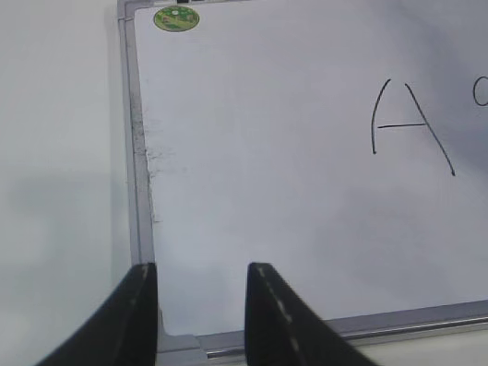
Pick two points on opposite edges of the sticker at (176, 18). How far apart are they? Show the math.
Actual size ≈ 5.0 cm
Opposite edges: (154, 18), (198, 18)
Apparent size = 198 - 154 = 44 px
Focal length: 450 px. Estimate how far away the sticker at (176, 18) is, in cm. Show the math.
Distance from the camera = focal length × actual size / apparent size = 450 × 5.0 / 44 = 51.1 cm
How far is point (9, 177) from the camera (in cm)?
38.1
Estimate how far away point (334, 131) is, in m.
0.407
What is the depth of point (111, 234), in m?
0.348
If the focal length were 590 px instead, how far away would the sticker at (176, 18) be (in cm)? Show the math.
Distance from the camera = focal length × actual size / apparent size = 590 × 5.0 / 44 = 67.0 cm
